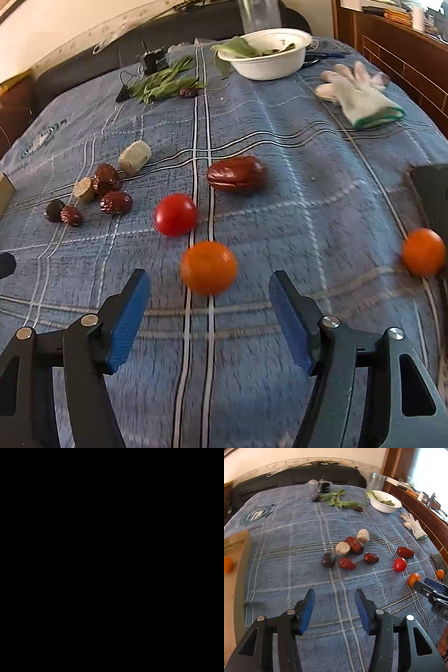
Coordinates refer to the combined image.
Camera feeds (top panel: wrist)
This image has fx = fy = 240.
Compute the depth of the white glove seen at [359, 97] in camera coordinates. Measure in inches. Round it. 8 in.
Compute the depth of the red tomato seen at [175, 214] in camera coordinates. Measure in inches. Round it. 6 in.
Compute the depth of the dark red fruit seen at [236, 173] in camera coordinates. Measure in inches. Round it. 7 in.
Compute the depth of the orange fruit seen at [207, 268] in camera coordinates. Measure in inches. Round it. 5 in.
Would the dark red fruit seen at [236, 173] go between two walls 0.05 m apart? Yes.
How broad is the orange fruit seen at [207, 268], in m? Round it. 0.03 m.
